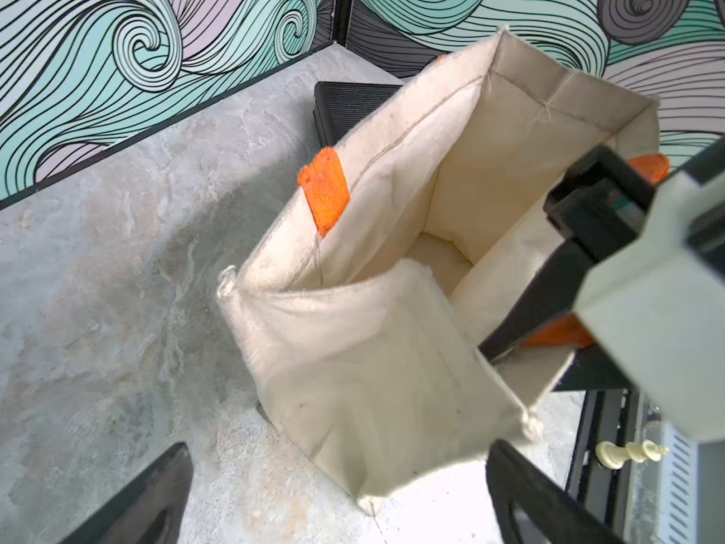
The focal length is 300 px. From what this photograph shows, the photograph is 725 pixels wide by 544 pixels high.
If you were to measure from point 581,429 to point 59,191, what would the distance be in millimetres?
717

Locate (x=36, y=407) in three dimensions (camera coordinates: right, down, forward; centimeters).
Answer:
(-31.0, 12.0, 26.4)

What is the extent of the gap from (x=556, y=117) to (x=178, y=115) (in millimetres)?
557

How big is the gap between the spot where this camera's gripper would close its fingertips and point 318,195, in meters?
0.126

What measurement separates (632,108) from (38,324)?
0.571m

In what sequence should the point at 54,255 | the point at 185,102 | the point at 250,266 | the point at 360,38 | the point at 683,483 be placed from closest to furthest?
1. the point at 250,266
2. the point at 54,255
3. the point at 683,483
4. the point at 185,102
5. the point at 360,38

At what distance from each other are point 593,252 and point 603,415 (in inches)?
14.59

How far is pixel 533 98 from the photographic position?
0.268m

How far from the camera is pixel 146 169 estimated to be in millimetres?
429

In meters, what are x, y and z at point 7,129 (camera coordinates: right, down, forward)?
(-0.445, -0.167, 0.350)

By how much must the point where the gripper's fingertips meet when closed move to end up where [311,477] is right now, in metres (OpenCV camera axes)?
(-0.043, 0.134, 0.195)

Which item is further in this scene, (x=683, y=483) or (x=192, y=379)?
(x=683, y=483)

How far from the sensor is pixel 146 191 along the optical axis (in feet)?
1.346

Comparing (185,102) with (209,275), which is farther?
(185,102)

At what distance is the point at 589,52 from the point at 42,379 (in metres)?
0.913

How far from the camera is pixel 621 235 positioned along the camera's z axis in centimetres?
12.5

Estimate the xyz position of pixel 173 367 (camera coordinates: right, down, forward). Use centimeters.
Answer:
(-20.2, 9.5, 30.8)

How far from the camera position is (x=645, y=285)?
2.68 inches

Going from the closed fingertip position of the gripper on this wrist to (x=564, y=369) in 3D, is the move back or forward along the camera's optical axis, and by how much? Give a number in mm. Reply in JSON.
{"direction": "forward", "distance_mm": 42}

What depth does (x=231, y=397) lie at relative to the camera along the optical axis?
30.6cm

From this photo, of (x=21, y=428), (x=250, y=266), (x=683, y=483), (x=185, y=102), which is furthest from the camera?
(x=185, y=102)

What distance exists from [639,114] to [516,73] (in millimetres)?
91

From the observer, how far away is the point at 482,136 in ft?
1.010

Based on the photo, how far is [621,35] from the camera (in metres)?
0.555

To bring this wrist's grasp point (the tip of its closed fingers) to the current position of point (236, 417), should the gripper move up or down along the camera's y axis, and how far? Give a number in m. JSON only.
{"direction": "down", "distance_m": 0.086}

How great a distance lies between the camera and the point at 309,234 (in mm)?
178
